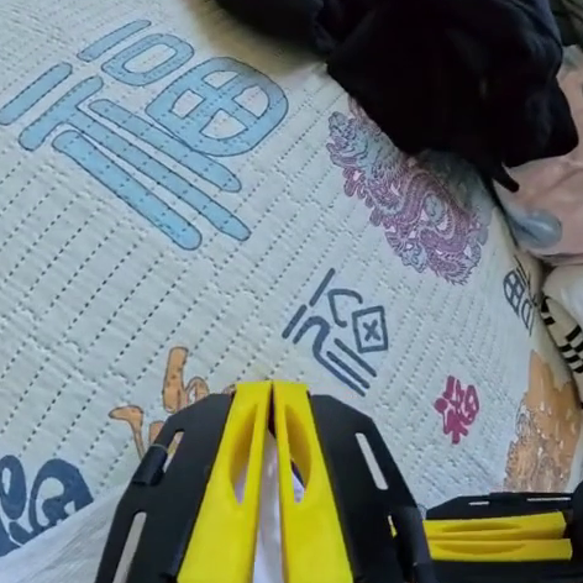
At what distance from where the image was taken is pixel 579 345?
0.262 meters

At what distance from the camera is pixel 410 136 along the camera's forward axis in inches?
8.93

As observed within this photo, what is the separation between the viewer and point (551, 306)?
27.5 cm

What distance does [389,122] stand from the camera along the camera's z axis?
225 millimetres
